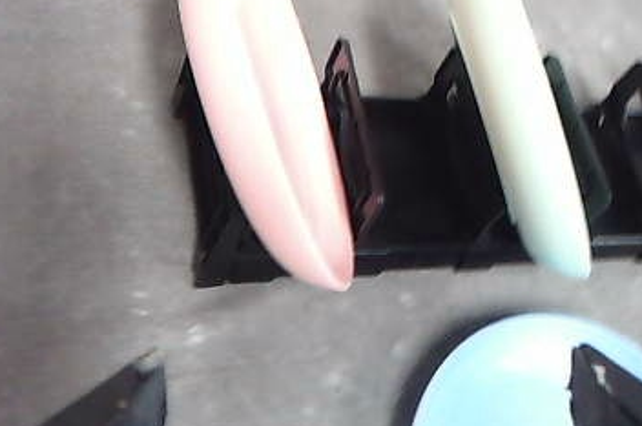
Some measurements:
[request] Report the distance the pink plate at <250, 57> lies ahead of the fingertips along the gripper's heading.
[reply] Around 20.3 cm to go.
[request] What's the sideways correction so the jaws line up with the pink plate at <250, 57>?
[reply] 4.7 cm left, approximately.
